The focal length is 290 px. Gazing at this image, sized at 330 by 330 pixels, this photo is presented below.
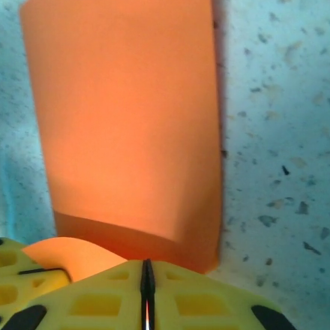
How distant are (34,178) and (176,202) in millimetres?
99

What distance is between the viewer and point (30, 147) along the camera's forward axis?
0.514 feet

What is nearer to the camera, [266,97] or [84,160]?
[266,97]

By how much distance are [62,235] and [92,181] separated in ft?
0.146

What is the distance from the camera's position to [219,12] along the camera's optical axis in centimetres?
7.9

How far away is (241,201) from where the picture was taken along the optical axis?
0.085 meters

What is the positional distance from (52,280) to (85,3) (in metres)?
0.123

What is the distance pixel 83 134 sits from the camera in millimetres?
124

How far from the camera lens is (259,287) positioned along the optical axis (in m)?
0.085

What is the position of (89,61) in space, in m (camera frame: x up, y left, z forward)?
(0.041, 0.030, 0.114)

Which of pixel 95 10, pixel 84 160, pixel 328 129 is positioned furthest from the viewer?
pixel 84 160

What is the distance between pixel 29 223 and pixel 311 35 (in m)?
0.169

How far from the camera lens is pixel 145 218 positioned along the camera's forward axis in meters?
0.109

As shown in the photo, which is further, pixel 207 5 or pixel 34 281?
pixel 34 281

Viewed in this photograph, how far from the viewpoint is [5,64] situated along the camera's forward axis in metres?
0.161

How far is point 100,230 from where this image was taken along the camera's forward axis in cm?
12.8

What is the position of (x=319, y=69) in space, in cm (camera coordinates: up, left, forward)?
(2.1, -3.4, 6.8)

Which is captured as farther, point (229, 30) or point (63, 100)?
point (63, 100)

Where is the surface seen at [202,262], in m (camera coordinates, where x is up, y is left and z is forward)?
(-0.031, -0.012, 0.096)

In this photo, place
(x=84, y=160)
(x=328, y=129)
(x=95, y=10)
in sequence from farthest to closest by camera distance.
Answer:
1. (x=84, y=160)
2. (x=95, y=10)
3. (x=328, y=129)

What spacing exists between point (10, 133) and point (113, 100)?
0.097 m

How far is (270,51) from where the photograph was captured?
73 millimetres

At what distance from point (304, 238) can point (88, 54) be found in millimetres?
97
